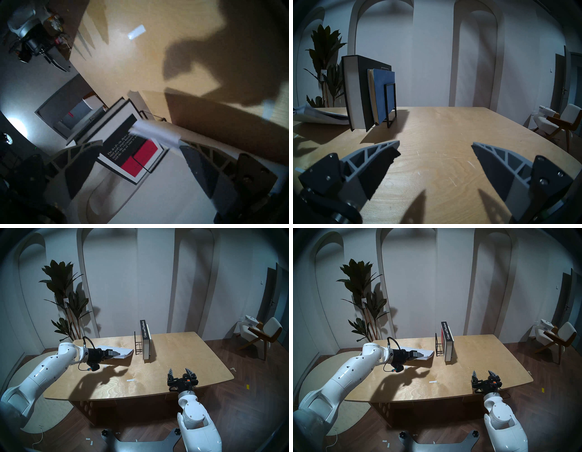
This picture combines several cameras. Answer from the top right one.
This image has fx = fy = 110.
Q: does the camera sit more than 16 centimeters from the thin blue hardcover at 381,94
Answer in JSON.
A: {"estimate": true}
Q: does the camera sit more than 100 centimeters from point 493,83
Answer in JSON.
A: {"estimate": true}
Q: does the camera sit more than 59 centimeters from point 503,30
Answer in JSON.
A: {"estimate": true}
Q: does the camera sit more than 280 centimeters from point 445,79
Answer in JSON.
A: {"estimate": false}
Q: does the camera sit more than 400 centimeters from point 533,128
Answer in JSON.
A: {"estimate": false}
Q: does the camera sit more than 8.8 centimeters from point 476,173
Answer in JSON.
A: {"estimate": true}
